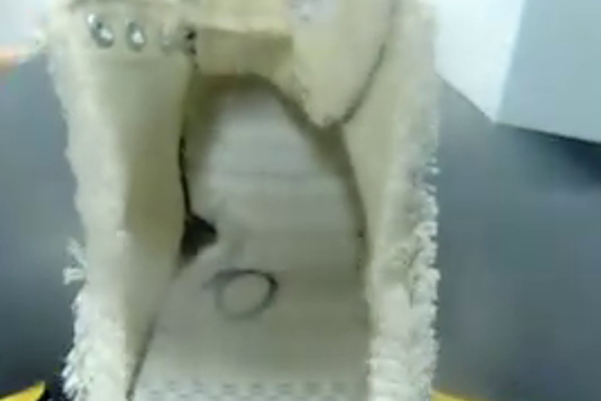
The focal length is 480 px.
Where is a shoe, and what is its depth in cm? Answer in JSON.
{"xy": [225, 305], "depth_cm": 14.3}
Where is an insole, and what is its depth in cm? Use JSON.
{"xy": [250, 393], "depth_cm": 11.7}
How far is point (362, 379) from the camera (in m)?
0.121
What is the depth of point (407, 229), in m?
0.088
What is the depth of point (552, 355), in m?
0.140
